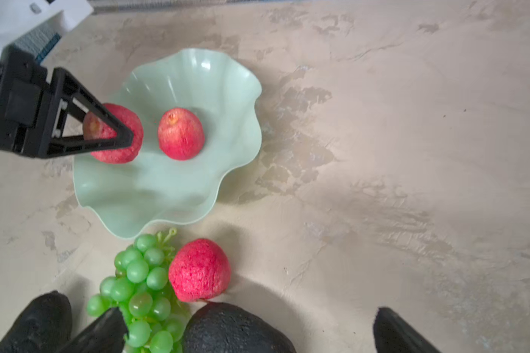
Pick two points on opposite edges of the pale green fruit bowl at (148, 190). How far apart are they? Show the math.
True size ~ 21.5 cm
Edge pixels: (102, 222), (237, 62)
Size in the image = sqrt((237 - 102)**2 + (222 - 62)**2) = 209 px
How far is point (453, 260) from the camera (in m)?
0.215
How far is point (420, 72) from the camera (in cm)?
30.3
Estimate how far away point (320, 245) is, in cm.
24.8
